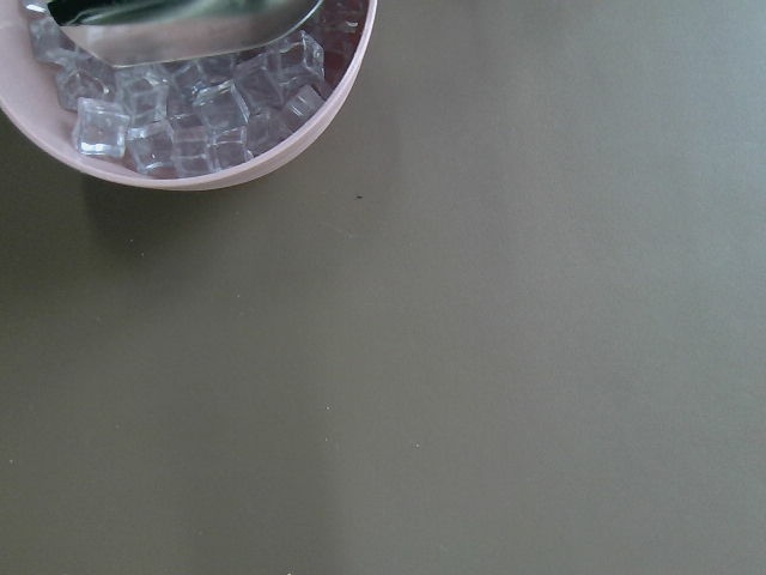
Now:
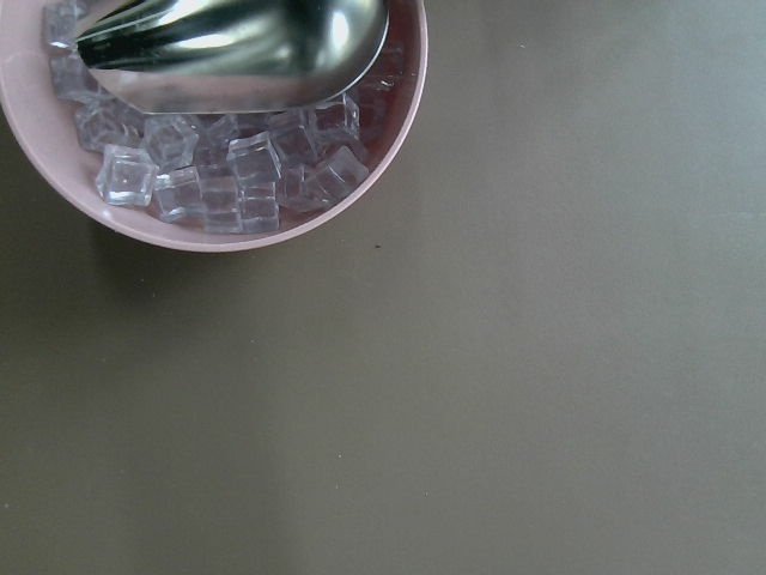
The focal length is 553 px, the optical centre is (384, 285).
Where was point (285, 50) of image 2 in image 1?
out of view
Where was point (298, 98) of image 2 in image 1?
[253, 36]
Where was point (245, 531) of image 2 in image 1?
[237, 483]
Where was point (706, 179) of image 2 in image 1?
[704, 109]
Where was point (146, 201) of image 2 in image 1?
[121, 153]
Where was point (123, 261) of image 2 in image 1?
[115, 223]
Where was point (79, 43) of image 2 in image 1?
[50, 5]
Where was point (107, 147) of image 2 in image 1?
[79, 100]
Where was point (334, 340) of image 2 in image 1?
[318, 292]
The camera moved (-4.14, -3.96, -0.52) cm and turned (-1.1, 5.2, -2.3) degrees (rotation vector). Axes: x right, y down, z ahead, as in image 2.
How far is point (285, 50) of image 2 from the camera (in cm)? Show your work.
Match in image 1: out of view, so can't triangulate
Estimated depth ≈ 25.4 cm
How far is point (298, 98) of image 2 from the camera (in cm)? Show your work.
Match in image 1: (253, 36)
Lens distortion: small
With the camera's turn undone = (253, 36) rotated by (1.1, -5.2, 2.3) degrees = (208, 10)
Disparity in x = 208 - 298 = -90 px
Pixels from centre = 208 - 384 = -176 px
Depth = (focal length · move right - pixels from centre · move ahead) / disparity = (553 · (-4.14) - (-176) · (-0.52)) / (-90) = (-2289.42 - 91.52) / (-90) = -2380.94 / (-90) = 26.5 cm
